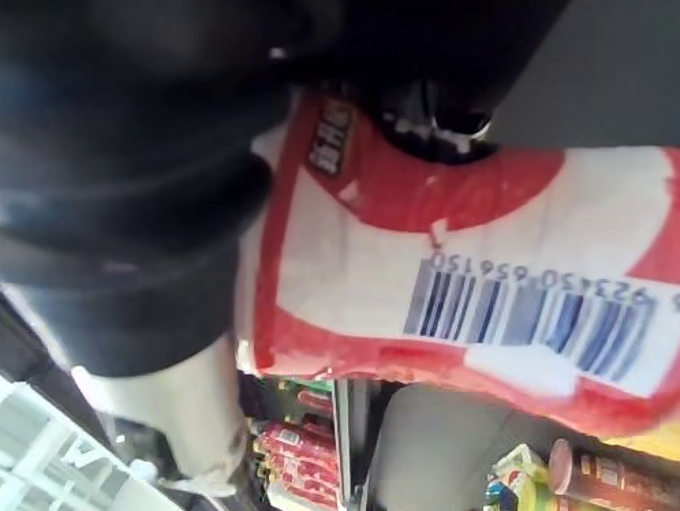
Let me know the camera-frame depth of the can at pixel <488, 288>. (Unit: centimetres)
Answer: 7.3 cm, roughly.
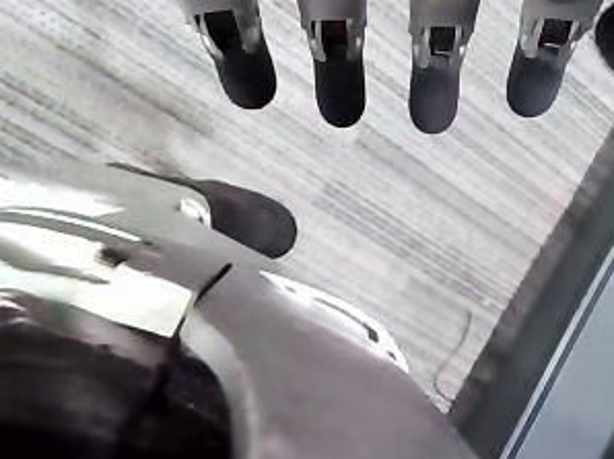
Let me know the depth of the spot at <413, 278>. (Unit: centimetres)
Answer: 64.3 cm, roughly.
